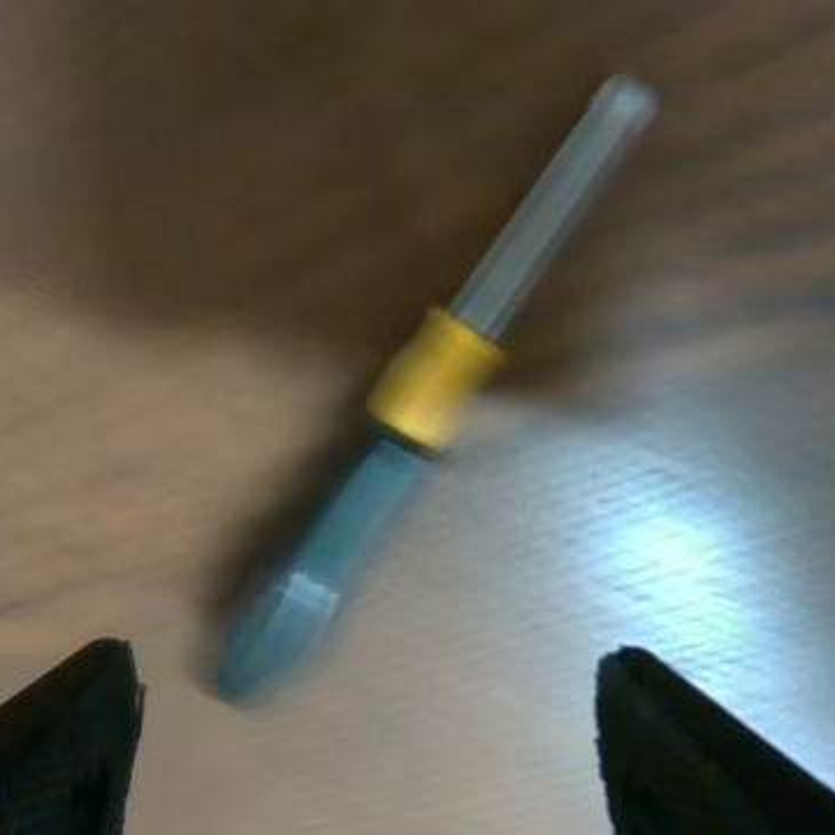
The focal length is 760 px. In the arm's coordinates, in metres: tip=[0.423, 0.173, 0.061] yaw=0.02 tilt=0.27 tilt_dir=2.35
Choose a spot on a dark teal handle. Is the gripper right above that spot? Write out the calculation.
Dark teal handle: at (286, 618)
Going straight down, the gripper lands at: (428, 492)
Gap right in the picture ~ -0.029 m
Gap up in the picture ~ -0.028 m
Picture right, in the arm's axes = (cos(yaw), sin(yaw)) = (cos(0.02), sin(0.02)) = (1.000, 0.020)
Picture up, in the arm's axes = (-sin(yaw), cos(yaw)) = (-0.020, 1.000)
Move = gap right * picture right + gap up * picture up = -0.029 * (1.000, 0.020) + (-0.028) * (-0.020, 1.000) = (-0.028, -0.029) m
Target = tip + move = (0.423, 0.173) + (-0.028, -0.029) = (0.395, 0.144) m
Distance to move = sqrt((-0.028)**2 + (-0.029)**2) = 0.040 m
Lined up (within 0.02 m)? 0.040 >= 0.02, so no
